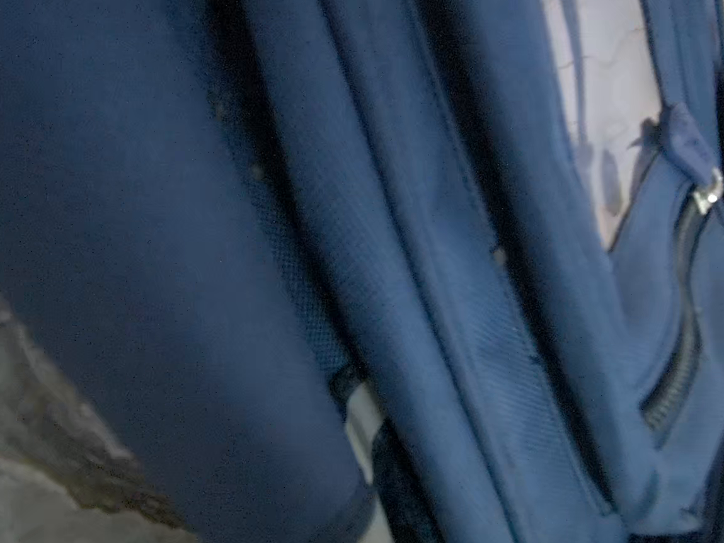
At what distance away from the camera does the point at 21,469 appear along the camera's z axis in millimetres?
69

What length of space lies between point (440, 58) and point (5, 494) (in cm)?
9.5

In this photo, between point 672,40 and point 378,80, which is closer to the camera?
point 378,80

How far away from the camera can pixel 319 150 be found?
0.058 metres

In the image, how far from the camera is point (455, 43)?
6.3 cm

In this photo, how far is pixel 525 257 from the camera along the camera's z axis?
0.072 metres

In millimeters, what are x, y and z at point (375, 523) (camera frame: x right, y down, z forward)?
(2, 37, 64)

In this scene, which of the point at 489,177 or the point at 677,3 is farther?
the point at 677,3

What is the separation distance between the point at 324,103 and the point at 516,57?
29 mm

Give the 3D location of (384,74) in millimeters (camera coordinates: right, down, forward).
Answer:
(3, -25, 60)

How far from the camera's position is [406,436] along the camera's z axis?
0.249ft

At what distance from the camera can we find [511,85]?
0.210ft

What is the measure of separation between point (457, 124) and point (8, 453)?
8.8 centimetres

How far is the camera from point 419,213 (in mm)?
64

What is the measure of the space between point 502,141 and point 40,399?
0.285 feet

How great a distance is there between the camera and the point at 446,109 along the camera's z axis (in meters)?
0.065

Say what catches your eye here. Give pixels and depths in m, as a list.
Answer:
- bag (482, 247): 0.070 m
